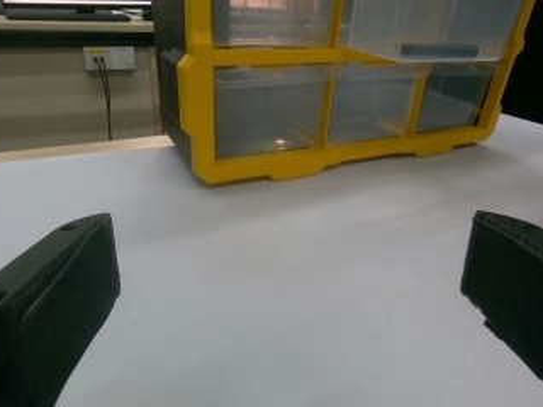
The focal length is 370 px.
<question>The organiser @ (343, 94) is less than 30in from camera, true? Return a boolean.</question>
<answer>True</answer>
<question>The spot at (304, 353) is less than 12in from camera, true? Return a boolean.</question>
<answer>True</answer>
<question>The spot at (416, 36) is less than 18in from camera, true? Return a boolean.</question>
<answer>True</answer>
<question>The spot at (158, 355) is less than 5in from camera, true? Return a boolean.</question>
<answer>False</answer>
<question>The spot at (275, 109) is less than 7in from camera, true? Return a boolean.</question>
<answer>False</answer>
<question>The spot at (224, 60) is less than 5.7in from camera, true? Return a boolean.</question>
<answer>False</answer>
